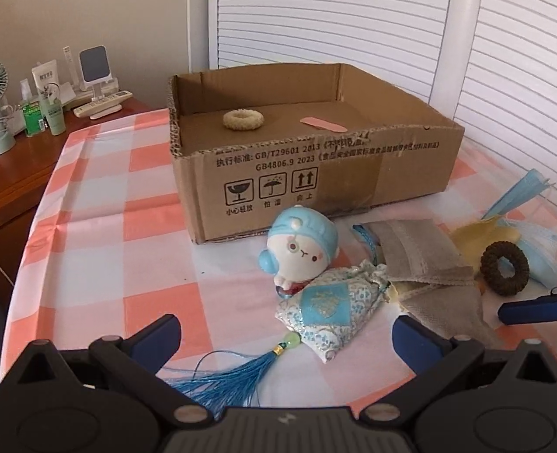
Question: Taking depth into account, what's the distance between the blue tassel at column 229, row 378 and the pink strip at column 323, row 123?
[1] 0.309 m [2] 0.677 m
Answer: 1

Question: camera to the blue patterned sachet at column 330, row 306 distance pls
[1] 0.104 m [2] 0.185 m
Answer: 2

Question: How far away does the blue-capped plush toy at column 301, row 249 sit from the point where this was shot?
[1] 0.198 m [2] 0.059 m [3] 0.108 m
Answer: 1

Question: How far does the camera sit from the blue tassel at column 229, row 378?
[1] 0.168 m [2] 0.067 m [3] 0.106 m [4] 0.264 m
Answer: 1

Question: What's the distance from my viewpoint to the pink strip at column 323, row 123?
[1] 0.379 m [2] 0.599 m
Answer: 1

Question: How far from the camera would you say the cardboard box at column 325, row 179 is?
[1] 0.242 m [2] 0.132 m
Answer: 1

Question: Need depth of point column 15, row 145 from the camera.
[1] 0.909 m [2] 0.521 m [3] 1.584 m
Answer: 2

